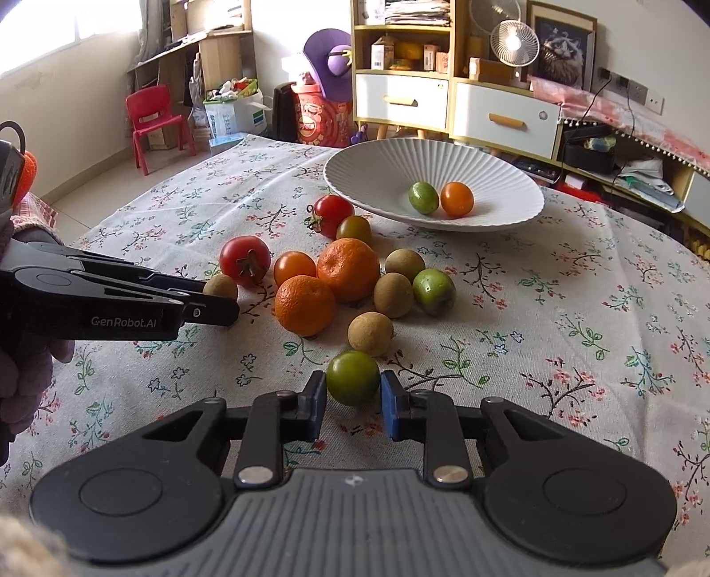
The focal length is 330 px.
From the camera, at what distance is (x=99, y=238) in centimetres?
31.3

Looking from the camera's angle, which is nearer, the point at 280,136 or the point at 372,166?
the point at 372,166

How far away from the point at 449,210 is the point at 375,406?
0.195m

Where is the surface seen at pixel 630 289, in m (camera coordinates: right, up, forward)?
(0.237, 0.011, 0.206)

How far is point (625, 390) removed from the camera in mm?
142

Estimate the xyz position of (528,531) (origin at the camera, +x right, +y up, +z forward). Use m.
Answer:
(0.028, -0.036, 0.037)

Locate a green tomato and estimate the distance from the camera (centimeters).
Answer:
(352, 377), 13.4 centimeters

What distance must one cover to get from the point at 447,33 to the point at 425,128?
0.379m

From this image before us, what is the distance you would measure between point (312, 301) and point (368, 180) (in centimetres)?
17.5

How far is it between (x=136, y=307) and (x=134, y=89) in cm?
258.8

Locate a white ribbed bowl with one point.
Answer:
[368, 171]

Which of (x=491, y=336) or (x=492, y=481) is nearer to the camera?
(x=492, y=481)

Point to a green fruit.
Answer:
[423, 197]

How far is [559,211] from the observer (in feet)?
1.013

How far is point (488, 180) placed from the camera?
1.020 feet

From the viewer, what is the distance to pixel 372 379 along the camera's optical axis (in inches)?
5.38

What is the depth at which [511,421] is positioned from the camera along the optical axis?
7.8 cm

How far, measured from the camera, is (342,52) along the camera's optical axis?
1.013m

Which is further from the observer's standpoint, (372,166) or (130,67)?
(130,67)

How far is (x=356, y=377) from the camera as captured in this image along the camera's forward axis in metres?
0.135
